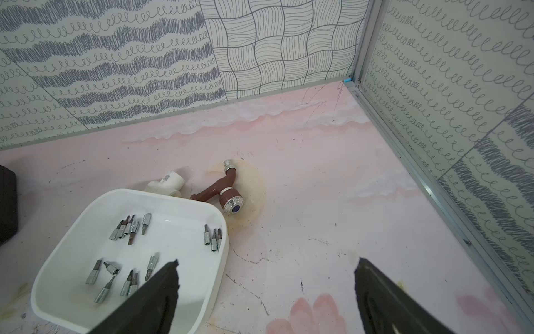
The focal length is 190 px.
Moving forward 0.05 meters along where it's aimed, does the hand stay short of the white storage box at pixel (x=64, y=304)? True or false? true
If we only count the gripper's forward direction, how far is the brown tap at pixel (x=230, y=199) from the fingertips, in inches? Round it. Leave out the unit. 8
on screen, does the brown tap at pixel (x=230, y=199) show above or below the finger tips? above
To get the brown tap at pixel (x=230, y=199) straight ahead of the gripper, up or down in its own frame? down
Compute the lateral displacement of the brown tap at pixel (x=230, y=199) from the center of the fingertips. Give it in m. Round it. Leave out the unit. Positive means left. 0.06
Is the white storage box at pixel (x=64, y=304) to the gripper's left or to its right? left
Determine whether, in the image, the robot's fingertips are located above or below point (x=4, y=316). above
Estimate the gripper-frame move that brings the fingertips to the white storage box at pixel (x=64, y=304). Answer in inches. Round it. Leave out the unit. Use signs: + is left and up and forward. (11, -7, 3)
